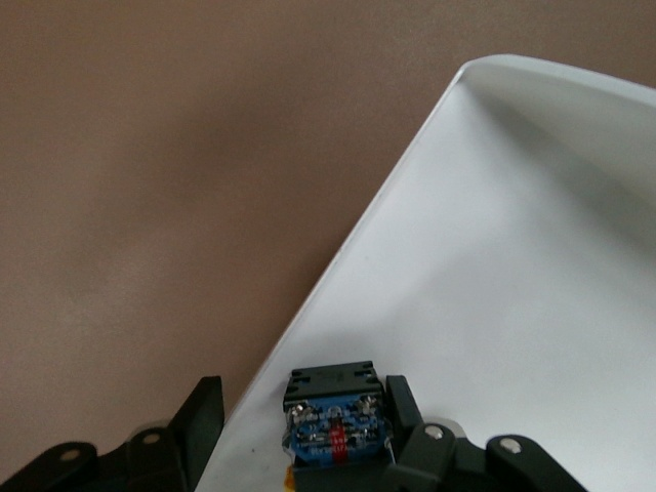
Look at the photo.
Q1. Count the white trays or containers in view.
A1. Just one.

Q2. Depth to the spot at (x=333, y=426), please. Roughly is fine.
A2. It's roughly 144 mm from the lens.

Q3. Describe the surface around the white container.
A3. It is a plain, brownish surface with soft shadows on it.

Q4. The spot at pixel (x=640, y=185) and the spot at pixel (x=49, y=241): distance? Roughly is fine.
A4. About 381 mm apart.

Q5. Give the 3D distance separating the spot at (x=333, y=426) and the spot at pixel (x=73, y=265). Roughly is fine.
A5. About 262 mm apart.

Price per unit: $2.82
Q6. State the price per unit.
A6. The price per unit is $2.82.

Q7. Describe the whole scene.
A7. A white, smooth-sided container fills the right side of the view, resting on a plain brown surface. Black gripper fingers reach in from the bottom edge, and between them is a small black device with a clear section showing blue and red parts inside.

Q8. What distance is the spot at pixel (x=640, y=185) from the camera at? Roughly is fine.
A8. Roughly 183 mm from the viewpoint.

